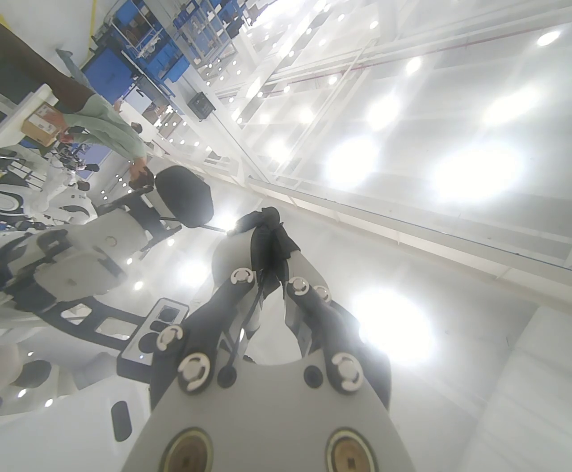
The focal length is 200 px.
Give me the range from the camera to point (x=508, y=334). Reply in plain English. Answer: Looks like 9.2 feet.
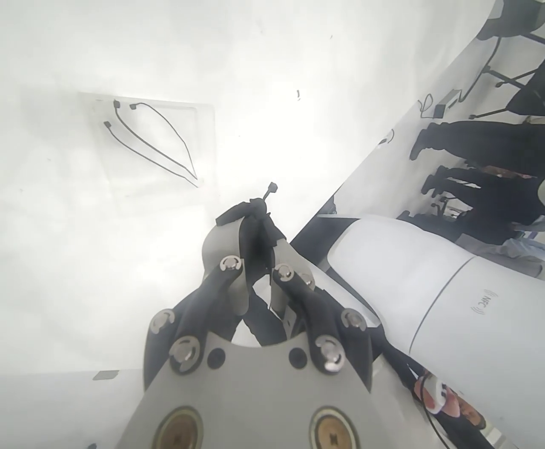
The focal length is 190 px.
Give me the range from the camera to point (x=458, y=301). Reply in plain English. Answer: Looks like 0.9 feet.
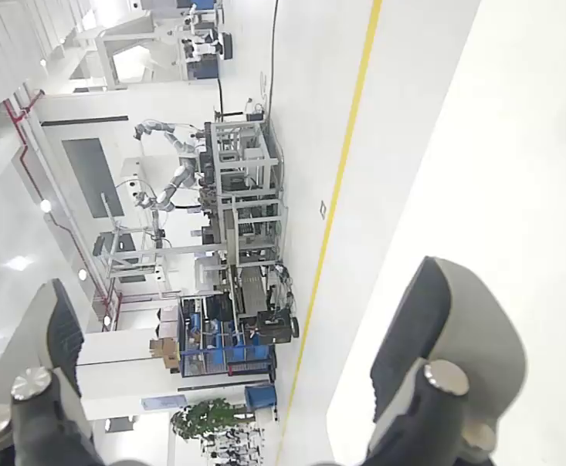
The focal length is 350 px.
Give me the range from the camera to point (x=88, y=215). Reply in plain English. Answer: Looks like 20.9 feet.
